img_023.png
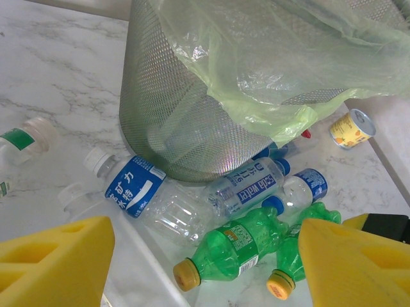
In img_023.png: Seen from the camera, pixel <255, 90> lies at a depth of one hundred forty-nine millimetres.
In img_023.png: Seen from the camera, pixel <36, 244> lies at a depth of seventy-one millimetres.
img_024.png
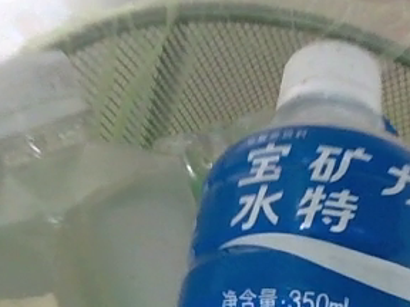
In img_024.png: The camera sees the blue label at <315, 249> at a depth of one hundred eight millimetres.
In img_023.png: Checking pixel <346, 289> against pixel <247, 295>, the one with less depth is pixel <346, 289>.
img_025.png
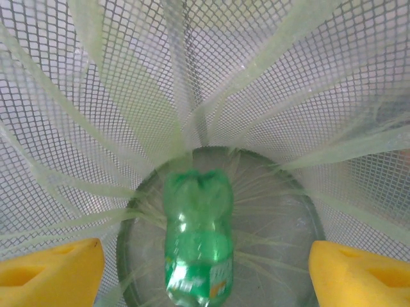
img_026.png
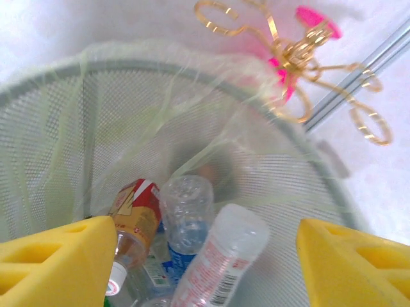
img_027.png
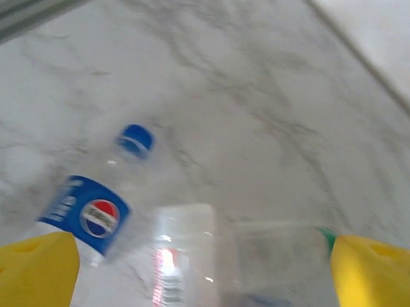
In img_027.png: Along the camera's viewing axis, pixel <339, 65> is four hundred sixty-six millimetres out.
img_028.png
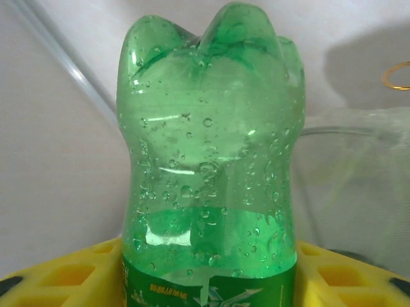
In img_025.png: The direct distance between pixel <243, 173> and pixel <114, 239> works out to one hundred fifty millimetres.
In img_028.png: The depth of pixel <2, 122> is five hundred eighty millimetres.
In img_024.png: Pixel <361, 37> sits two hundred seventy millimetres from the camera.
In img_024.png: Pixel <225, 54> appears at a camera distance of two hundred sixty-three millimetres.
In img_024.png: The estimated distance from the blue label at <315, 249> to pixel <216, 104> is one hundred eighty-one millimetres.
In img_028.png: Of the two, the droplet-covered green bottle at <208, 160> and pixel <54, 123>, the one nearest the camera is the droplet-covered green bottle at <208, 160>.
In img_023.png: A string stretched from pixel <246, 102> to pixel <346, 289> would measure one hundred thirty-two millimetres.
